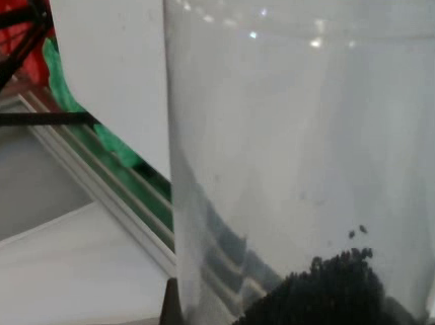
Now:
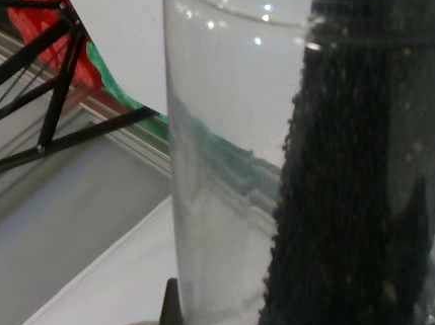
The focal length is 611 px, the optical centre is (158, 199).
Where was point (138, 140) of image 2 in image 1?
[67, 146]
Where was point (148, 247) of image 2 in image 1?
[43, 250]
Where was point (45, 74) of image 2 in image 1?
out of view
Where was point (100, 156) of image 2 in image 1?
[22, 151]
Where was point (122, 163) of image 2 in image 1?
[41, 164]
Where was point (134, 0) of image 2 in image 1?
[114, 4]
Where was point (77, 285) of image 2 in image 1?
out of view
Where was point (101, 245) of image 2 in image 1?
out of view
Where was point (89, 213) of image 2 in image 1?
out of view
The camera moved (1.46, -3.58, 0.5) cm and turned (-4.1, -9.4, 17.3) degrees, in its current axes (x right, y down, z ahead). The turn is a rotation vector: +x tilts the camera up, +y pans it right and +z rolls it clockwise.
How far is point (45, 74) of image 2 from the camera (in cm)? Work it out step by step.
In image 1: out of view, so can't triangulate
Depth ≈ 117.2 cm
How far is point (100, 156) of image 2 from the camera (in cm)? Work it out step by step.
In image 1: (22, 151)
Lens distortion: small
With the camera's turn undone = (22, 151) rotated by (4.1, 9.4, -17.3) degrees = (108, 136)
Disparity in y = 136 − 156 = -20 px
Pixels from centre = 136 − 199 = -63 px
Depth = (focal length × move down − pixels from centre × move ahead) / disparity = (611 × (-3.58) − (-63) × 0.5) / (-20) = (-2187.38 − (-31.5)) / (-20) = -2155.88 / (-20) = 107.8 cm
